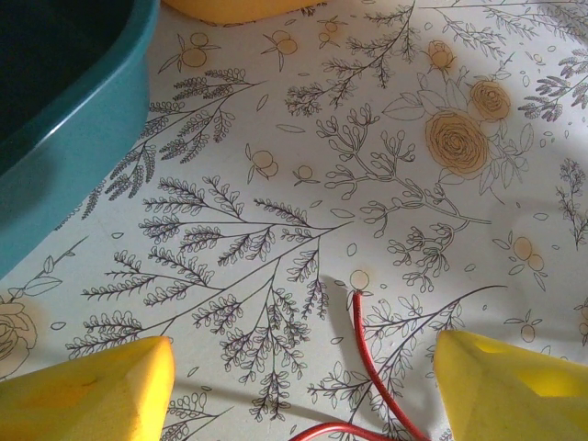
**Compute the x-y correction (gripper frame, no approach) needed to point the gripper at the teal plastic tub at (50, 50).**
left by 105 mm / up by 72 mm

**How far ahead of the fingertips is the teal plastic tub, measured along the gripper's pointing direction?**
roughly 94 mm

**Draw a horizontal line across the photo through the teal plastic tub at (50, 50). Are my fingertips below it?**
yes

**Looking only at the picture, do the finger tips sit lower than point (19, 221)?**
yes

